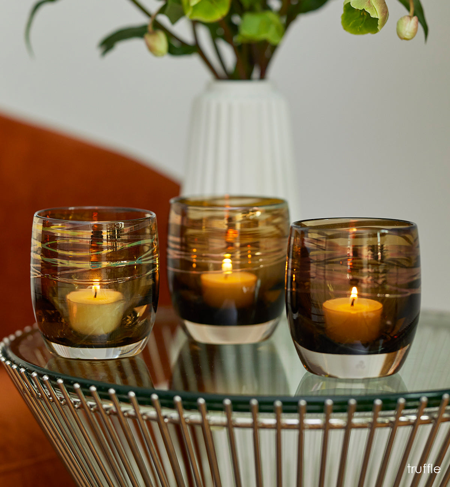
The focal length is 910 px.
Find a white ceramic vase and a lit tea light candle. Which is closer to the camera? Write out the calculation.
White ceramic vase: at (242, 143), depth ≈ 88.0 cm
Lit tea light candle: at (352, 319), depth ≈ 58.1 cm
Depths: 58.1 < 88.0
Closer: lit tea light candle
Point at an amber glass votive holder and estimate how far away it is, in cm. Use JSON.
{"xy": [353, 294], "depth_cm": 58.2}
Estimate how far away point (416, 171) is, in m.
1.072
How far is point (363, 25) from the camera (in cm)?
62.0
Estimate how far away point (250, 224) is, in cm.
65.7
